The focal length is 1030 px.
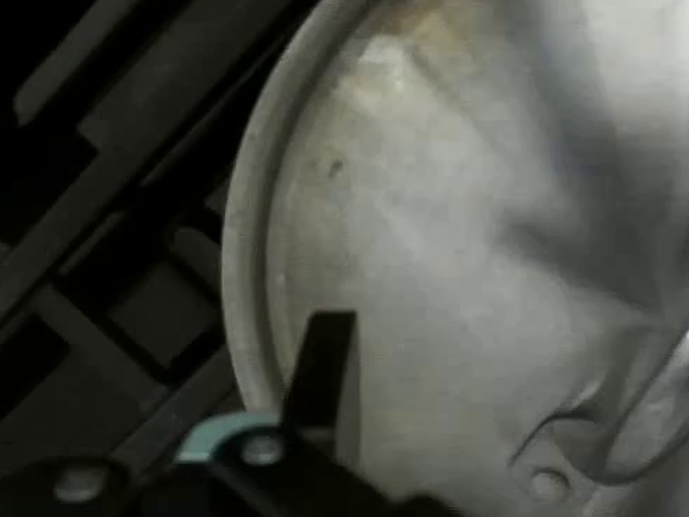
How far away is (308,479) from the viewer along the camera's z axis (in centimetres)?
11.2

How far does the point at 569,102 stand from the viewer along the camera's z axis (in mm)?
213

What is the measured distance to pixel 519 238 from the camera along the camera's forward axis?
0.221 metres

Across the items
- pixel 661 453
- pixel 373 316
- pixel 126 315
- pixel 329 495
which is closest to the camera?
pixel 329 495

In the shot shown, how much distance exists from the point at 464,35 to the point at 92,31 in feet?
0.343

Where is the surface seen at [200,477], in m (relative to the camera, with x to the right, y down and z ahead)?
(-0.016, 0.025, 0.118)

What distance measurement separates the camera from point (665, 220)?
0.701 ft

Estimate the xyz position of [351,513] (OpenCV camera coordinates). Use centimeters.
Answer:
(0.1, 2.5, 10.0)

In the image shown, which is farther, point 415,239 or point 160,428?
point 160,428

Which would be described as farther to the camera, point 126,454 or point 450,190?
point 126,454

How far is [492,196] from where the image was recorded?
221 millimetres

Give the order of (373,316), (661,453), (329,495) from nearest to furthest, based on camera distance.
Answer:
1. (329,495)
2. (661,453)
3. (373,316)

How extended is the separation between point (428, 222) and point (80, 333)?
93 mm

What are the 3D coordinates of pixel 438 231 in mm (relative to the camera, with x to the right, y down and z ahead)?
(21, -6, 225)

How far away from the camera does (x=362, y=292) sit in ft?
0.766

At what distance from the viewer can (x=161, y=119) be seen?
0.236 meters

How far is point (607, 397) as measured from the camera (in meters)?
0.221

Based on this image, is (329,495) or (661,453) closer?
(329,495)

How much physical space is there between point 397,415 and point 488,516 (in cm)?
3.2

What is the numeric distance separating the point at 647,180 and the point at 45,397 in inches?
7.73

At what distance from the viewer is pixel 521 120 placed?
216 millimetres

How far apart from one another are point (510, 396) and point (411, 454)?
0.093 ft
